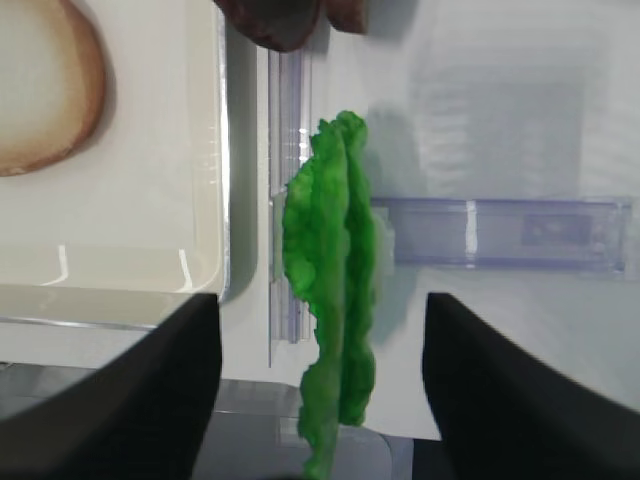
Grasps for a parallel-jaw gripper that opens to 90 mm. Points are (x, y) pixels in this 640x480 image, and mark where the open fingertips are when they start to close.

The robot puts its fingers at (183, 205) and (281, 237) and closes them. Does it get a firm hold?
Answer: Yes

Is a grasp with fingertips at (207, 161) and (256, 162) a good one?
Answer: Yes

